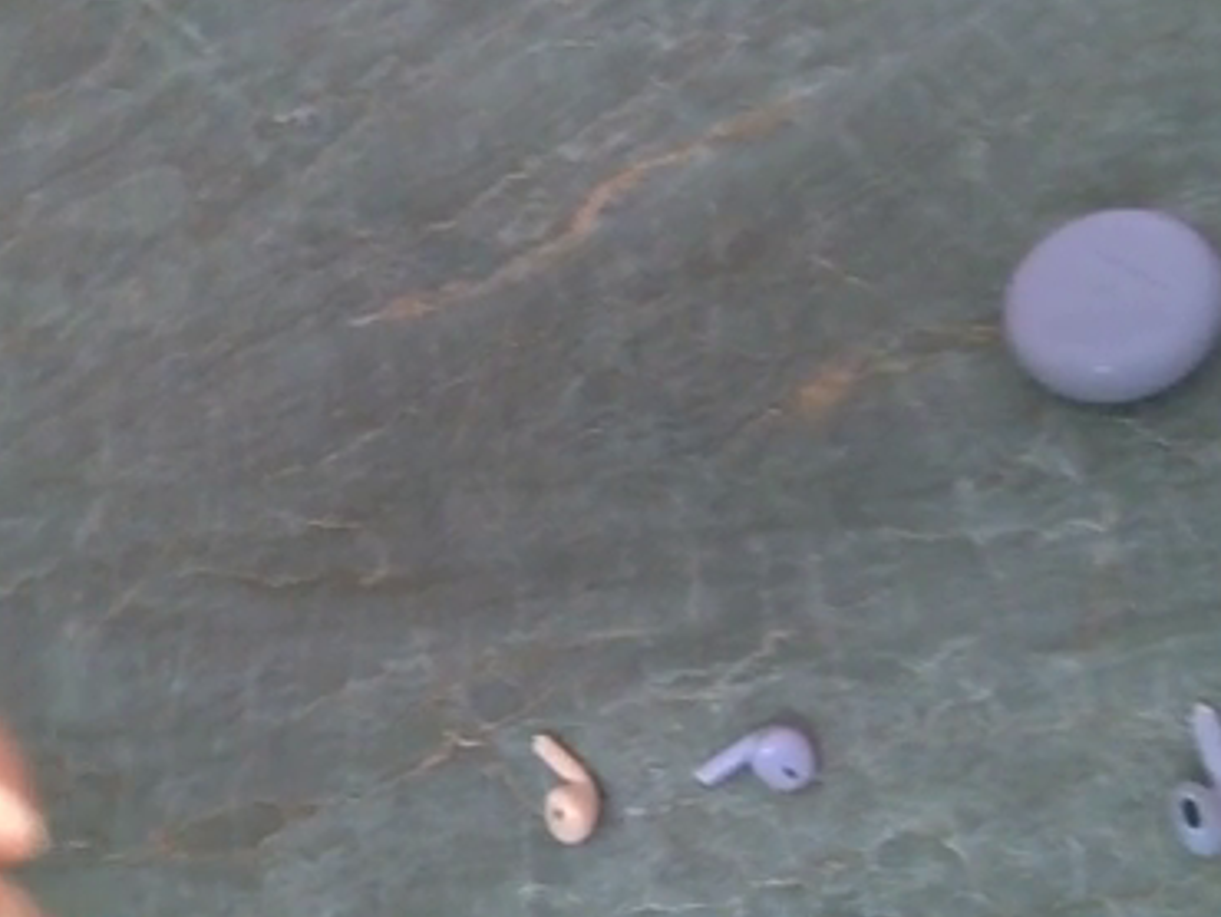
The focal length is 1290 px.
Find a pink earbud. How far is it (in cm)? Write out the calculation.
Pixel: (565, 790)
Edge pixels: (562, 743), (579, 841)
Size in the image = sqrt((579 - 562)^2 + (841 - 743)^2) = 99 px
Real size: about 2.8 cm
Distance from the camera = focal length * real size / size in the image = 1290 * 2.8 / 99 = 36.5 cm
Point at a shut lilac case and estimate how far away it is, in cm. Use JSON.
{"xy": [1117, 308], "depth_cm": 31.0}
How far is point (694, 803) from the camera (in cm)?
34.9
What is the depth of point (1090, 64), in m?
0.356
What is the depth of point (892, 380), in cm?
35.8
